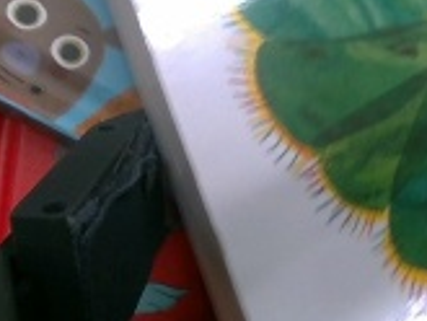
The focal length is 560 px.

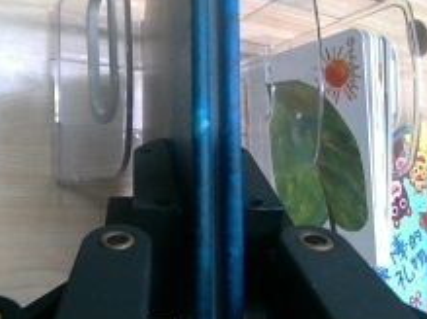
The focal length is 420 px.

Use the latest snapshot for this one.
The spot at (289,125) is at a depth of 390 mm.
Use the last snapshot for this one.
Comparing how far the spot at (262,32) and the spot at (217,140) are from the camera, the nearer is the spot at (217,140).
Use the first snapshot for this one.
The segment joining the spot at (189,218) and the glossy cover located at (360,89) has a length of 37 mm.
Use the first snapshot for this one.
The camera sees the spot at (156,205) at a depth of 85 mm.
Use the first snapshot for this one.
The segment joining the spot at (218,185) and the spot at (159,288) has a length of 44 mm.
